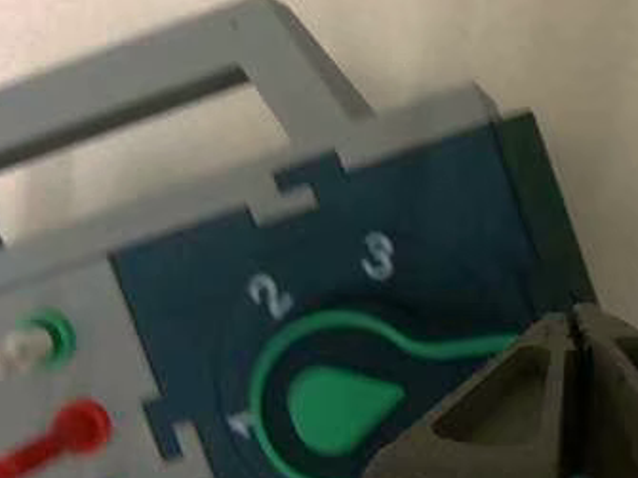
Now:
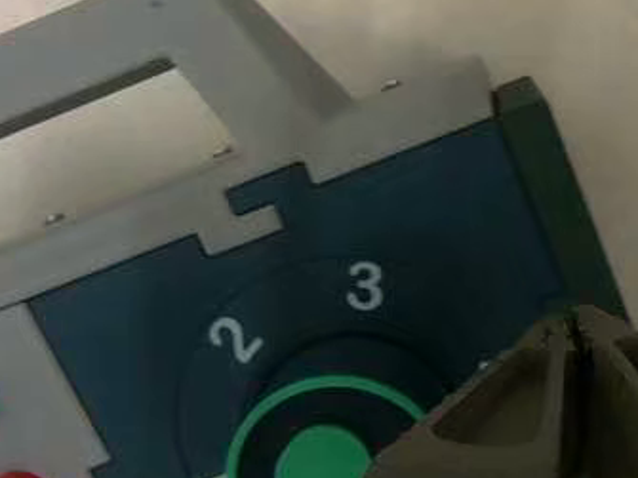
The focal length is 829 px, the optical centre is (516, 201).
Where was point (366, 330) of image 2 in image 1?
[378, 295]
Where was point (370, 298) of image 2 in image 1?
[381, 267]
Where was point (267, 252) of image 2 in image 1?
[302, 225]
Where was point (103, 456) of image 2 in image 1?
[154, 391]
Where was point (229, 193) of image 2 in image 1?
[277, 176]
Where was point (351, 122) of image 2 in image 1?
[376, 125]
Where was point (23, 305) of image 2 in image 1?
[107, 258]
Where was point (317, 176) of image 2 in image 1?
[347, 163]
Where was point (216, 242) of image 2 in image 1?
[263, 216]
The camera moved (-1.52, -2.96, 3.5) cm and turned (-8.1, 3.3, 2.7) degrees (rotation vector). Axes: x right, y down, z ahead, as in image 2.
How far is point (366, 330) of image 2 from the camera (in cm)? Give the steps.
Match in image 1: (378, 295)
Lens distortion: small
Corrected for the turn = (378, 295) rotated by (8.1, -3.3, -2.7) degrees = (331, 185)
Disparity in y = 185 - 330 = -145 px
Pixels from centre = 185 - 201 = -16 px
Depth = (focal length * move down - pixels from centre * move ahead) / disparity = (829 * (-2.96) - (-16) * 3.5) / (-145) = (-2453.84 - (-56)) / (-145) = -2397.84 / (-145) = 16.5 cm
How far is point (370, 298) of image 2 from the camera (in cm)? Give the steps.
Match in image 1: (381, 267)
Lens distortion: small
Corrected for the turn = (381, 267) rotated by (8.1, -3.3, -2.7) degrees = (332, 157)
Disparity in y = 157 - 298 = -141 px
Pixels from centre = 157 - 201 = -44 px
Depth = (focal length * move down - pixels from centre * move ahead) / disparity = (829 * (-2.96) - (-44) * 3.5) / (-141) = (-2453.84 - (-154)) / (-141) = -2299.84 / (-141) = 16.3 cm
